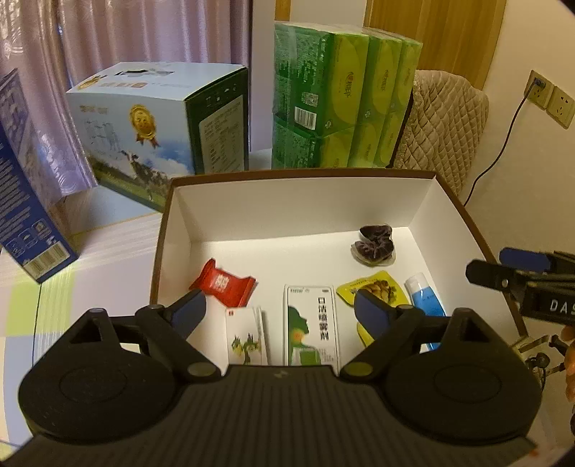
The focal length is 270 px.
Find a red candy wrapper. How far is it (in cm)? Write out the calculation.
Pixel: (232, 291)
Opposite edges: (200, 273), (249, 296)
Apparent size = sqrt((249 - 200)**2 + (296 - 273)**2) = 54 px
Physical size ~ 6.3 cm
Depth = focal length * physical size / apparent size = 270 * 6.3 / 54 = 31.5 cm
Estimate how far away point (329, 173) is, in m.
0.298
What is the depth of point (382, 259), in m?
0.338
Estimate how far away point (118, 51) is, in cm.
78.5
